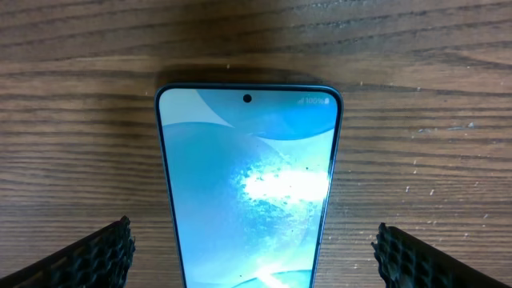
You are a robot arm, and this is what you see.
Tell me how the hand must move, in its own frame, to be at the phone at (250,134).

left by 0.2 cm, up by 2.9 cm, forward by 2.8 cm

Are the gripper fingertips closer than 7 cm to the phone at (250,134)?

yes

